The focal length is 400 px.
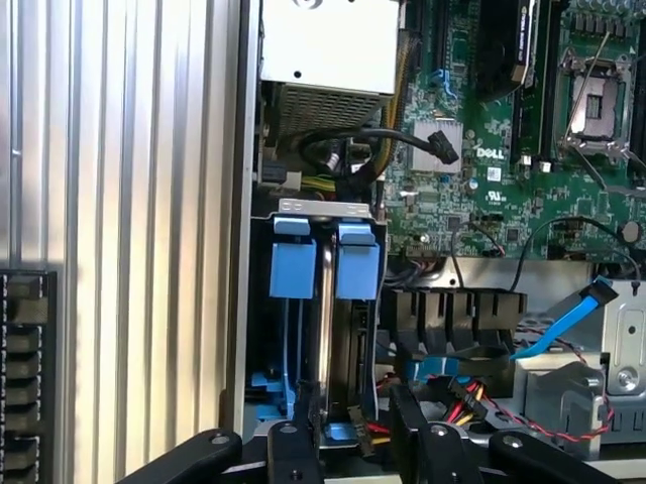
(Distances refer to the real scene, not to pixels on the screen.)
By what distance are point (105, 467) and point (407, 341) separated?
0.28 meters

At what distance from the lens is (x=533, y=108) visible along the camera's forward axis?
331 mm

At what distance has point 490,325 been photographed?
0.916 feet

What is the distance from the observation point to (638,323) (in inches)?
11.49

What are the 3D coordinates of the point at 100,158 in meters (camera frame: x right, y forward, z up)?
(-0.181, 0.322, 0.072)

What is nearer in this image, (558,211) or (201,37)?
(201,37)

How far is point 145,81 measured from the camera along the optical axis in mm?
324

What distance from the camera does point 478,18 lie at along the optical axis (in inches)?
13.47

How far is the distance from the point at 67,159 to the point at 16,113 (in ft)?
0.16

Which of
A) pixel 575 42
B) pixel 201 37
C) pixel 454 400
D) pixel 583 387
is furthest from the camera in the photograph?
pixel 575 42

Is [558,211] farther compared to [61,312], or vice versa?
[558,211]

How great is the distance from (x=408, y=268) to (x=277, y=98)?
19.8cm

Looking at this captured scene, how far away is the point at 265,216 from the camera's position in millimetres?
194

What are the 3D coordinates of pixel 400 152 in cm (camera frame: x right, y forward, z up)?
(6.6, 33.8, 8.0)

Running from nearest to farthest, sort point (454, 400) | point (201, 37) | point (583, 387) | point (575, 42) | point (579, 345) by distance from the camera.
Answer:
1. point (454, 400)
2. point (583, 387)
3. point (579, 345)
4. point (201, 37)
5. point (575, 42)

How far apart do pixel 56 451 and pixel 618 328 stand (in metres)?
0.45

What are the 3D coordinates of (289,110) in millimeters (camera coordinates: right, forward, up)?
(-18, 217, 75)

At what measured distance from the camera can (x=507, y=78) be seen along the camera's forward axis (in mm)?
286

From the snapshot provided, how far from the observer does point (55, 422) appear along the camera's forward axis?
31.8 cm

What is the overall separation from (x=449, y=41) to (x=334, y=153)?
14.2 cm

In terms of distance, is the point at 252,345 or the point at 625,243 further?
the point at 625,243

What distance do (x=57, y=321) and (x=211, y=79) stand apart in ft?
0.78

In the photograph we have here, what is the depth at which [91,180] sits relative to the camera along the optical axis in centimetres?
32.1
